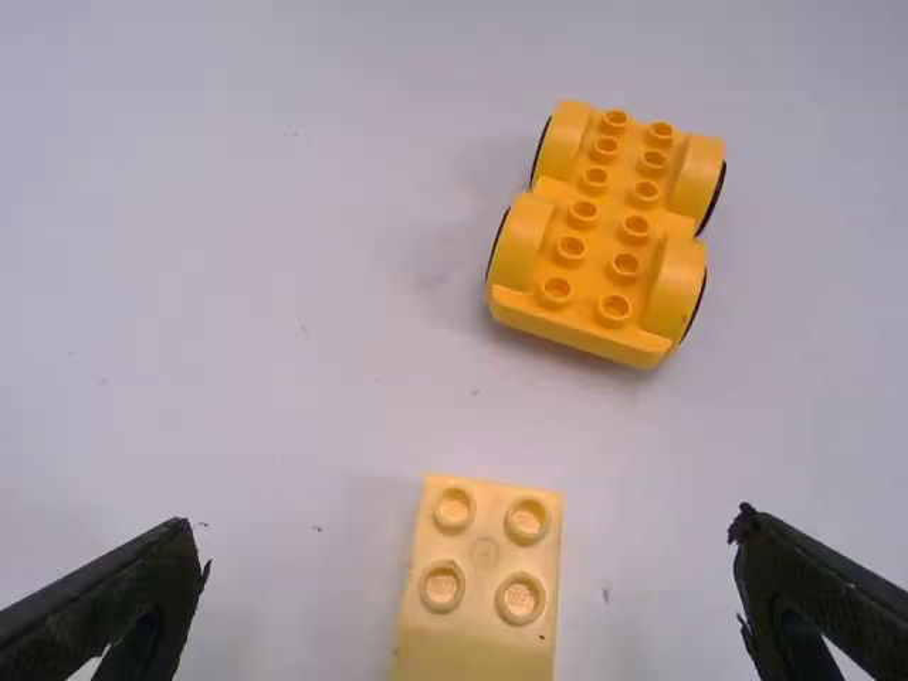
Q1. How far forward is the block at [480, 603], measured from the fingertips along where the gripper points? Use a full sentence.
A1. Looking down the gripper's axis, the fingertips are behind the block at [480, 603] by 0.006 m.

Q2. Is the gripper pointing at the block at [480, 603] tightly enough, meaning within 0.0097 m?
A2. No

